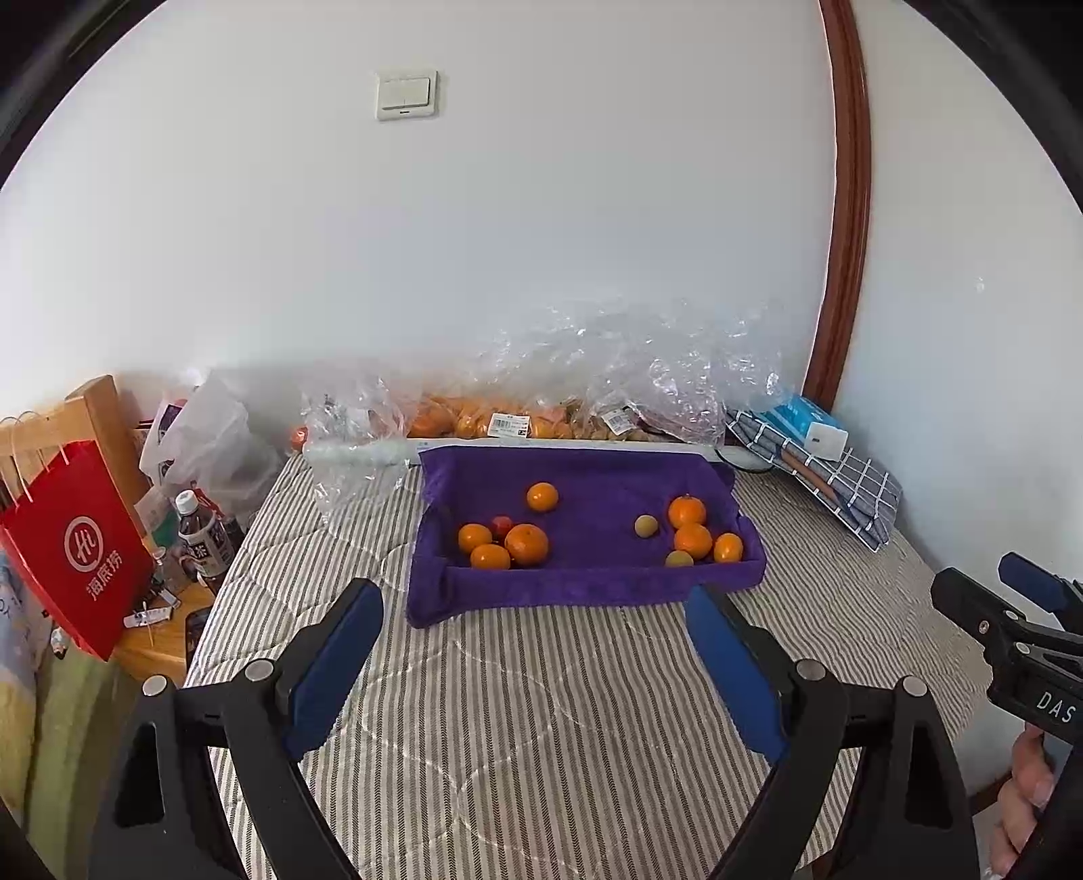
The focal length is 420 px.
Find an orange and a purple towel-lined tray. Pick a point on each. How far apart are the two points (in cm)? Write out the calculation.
Orange: pixel (528, 545), depth ≈ 38.3 cm
Purple towel-lined tray: pixel (610, 573), depth ≈ 34.9 cm
Gap in the image plane ≈ 7.4 cm
Depth gap = 38.3 - 34.9 = 3.4 cm
Total distance = sqrt(gap in the image plane^2 + depth gap^2) = sqrt(7.4^2 + 3.4^2) = 8.1 cm
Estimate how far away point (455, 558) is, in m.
0.39
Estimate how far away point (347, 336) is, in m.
0.58
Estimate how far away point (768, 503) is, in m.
0.51
